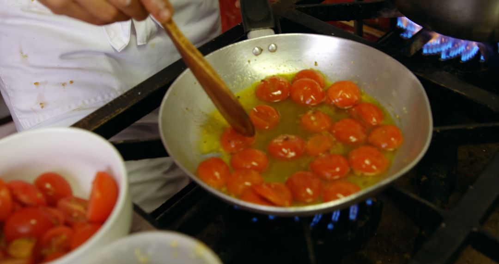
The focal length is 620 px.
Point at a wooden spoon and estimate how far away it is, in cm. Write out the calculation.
Pixel: (211, 82)
Edge pixels: (167, 22), (251, 135)
Apparent size = √((251 − 167)² + (135 − 22)²) = 141 px
Actual size ≈ 14.0 cm
Depth = focal length × actual size ÷ apparent size = 620 × 14.0 ÷ 141 = 61.6 cm
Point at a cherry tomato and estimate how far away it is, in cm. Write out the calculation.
Pixel: (102, 197)
Edge pixels: (96, 222), (107, 173)
Apparent size = √((107 − 96)² + (222 − 173)²) = 50 px
Actual size ≈ 4.2 cm
Depth = focal length × actual size ÷ apparent size = 620 × 4.2 ÷ 50 = 52.1 cm
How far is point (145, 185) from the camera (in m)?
0.888
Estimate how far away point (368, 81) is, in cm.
73.2
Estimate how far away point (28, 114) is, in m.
0.820
